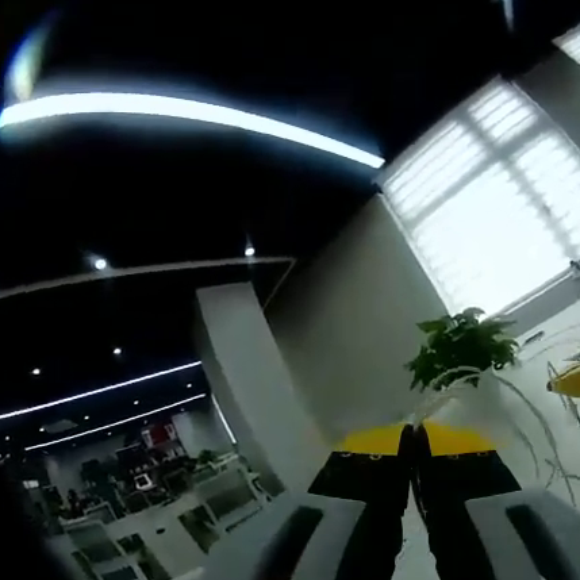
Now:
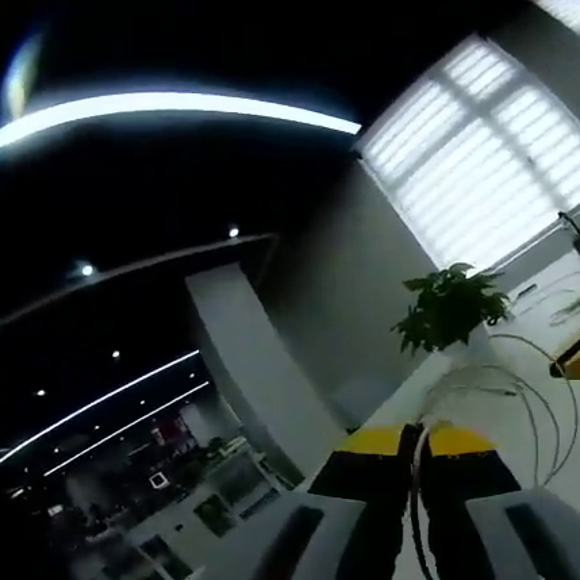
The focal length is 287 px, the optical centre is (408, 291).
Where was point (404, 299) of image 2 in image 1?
[416, 338]
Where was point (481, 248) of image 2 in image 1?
[492, 291]
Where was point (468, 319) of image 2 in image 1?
[478, 363]
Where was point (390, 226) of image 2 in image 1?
[403, 263]
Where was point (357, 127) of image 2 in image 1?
[379, 161]
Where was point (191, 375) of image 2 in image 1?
[188, 384]
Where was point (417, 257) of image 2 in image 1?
[428, 296]
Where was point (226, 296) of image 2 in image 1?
[234, 314]
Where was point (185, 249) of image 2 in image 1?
[200, 261]
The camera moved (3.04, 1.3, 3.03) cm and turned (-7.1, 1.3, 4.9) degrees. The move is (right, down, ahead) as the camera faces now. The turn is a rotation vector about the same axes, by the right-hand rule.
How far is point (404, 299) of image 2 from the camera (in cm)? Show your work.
Same point in image 1: (416, 338)
Lens distortion: small
Without the rotation = (416, 338) rotated by (7.1, -1.3, -4.9) degrees = (412, 301)
Shift in x = 412 − 404 = 8 px, too small to triangulate
Depth by eye ≈ 278.7 cm
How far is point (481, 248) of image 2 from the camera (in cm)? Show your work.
Same point in image 1: (492, 291)
Lens distortion: small
Without the rotation = (492, 291) rotated by (7.1, -1.3, -4.9) degrees = (484, 248)
Shift in x = 484 − 481 = 3 px, too small to triangulate
Depth by eye ≈ 243.1 cm
